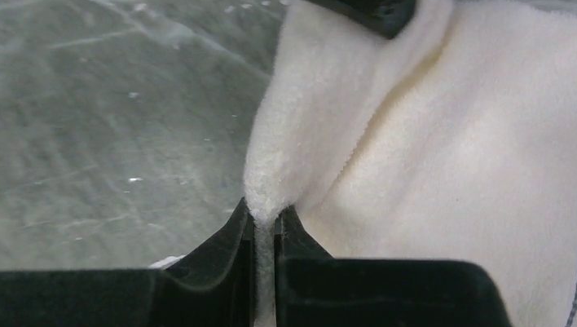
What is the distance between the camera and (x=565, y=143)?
0.490 ft

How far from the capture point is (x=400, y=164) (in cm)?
16.0

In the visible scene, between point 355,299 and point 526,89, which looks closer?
point 355,299

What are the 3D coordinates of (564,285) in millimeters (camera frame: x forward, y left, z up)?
(151, -118, -52)

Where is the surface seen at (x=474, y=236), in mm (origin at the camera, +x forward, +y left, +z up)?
(157, -83, -33)

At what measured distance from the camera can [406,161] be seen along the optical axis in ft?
0.525

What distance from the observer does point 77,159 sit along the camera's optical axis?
20.1 centimetres

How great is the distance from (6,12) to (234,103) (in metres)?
0.155

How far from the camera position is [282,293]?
0.033 metres

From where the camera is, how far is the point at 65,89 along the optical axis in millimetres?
203

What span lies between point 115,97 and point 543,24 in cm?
21.3

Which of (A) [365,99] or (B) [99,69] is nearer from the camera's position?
(A) [365,99]

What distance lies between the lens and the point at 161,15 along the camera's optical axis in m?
0.193

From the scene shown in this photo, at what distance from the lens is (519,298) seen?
0.154 m

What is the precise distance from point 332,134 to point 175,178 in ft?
0.307

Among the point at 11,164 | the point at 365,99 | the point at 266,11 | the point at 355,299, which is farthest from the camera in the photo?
the point at 11,164

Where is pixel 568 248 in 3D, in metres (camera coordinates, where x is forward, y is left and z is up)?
(0.150, -0.119, -0.036)

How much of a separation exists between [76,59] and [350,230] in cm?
18.1

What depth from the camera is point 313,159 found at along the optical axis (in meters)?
0.145

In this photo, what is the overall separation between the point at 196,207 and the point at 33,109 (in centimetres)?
11.7

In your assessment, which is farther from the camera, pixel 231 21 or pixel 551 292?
pixel 231 21

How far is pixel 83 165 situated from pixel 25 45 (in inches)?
3.21

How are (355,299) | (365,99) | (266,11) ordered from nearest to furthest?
1. (355,299)
2. (365,99)
3. (266,11)
